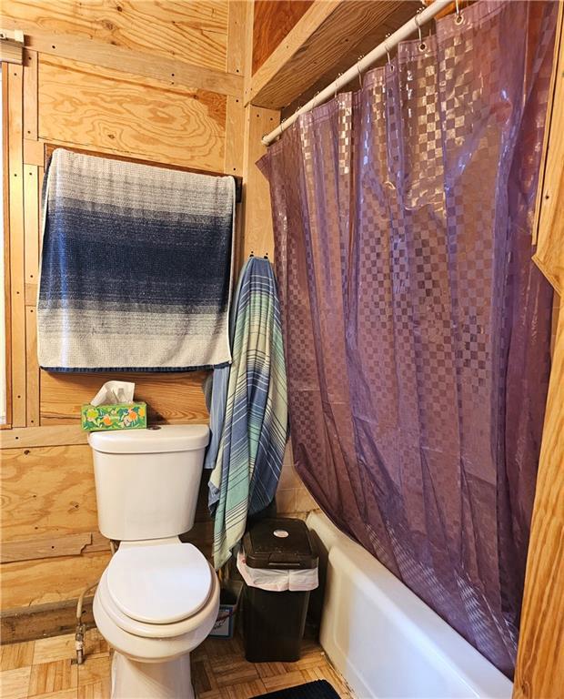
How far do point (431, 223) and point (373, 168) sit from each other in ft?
0.88

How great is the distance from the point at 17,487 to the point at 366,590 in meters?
1.26

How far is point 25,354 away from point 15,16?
3.68 ft

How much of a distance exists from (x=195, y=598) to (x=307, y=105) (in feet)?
5.01

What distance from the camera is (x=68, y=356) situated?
65.5 inches

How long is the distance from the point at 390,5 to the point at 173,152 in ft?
3.06

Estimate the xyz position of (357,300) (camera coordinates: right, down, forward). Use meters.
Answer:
(0.20, -0.13, 1.29)

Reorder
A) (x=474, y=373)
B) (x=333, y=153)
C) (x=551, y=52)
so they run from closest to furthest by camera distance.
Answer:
(x=551, y=52) < (x=474, y=373) < (x=333, y=153)

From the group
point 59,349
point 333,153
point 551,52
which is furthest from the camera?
point 59,349

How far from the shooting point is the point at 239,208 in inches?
75.6

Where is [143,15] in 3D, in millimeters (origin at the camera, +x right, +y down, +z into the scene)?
(-501, -1208, 1740)

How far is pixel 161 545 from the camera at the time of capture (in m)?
1.66

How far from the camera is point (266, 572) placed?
164 cm

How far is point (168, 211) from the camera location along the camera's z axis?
1.75 metres

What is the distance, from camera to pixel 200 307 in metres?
1.82

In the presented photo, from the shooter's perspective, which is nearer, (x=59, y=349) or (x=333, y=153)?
(x=333, y=153)

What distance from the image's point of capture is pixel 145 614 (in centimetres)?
128

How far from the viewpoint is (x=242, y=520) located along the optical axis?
69.7 inches

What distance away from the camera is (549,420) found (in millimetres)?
680

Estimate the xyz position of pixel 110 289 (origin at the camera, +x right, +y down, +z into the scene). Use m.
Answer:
(-0.60, -0.21, 1.70)

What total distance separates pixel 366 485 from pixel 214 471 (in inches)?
24.9

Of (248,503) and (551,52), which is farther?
(248,503)
